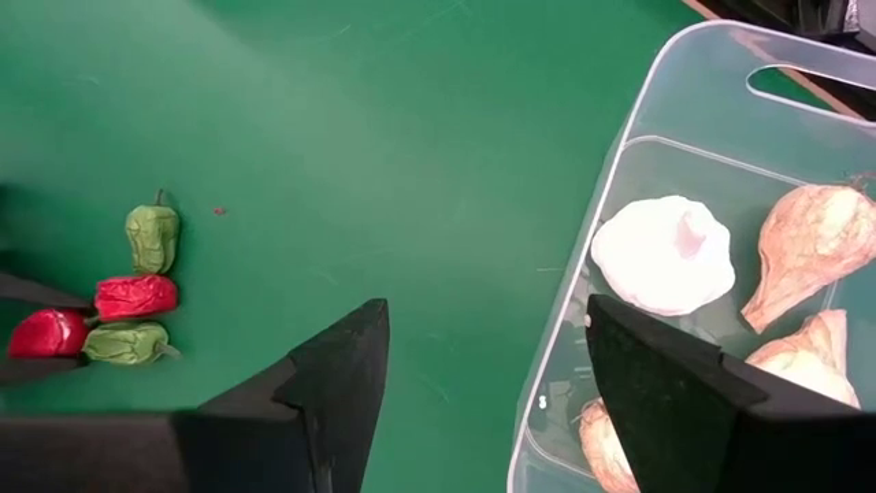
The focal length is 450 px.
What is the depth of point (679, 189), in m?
0.222
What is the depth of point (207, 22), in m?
0.269
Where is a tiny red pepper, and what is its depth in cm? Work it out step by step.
Pixel: (132, 296)
Opposite edges: (133, 276), (138, 317)
Span in pixels = sqrt((138 - 133)^2 + (317 - 276)^2) = 41 px
Real span ≈ 2.1 cm
Depth = focal length * real span / span in pixels = 450 * 2.1 / 41 = 23.0 cm
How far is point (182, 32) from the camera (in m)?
0.270
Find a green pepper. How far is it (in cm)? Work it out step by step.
Pixel: (153, 219)
Opposite edges: (152, 206), (152, 273)
Span in pixels = 273 - 206 = 67 px
Real span ≈ 3.6 cm
Depth = focal length * real span / span in pixels = 450 * 3.6 / 67 = 24.2 cm
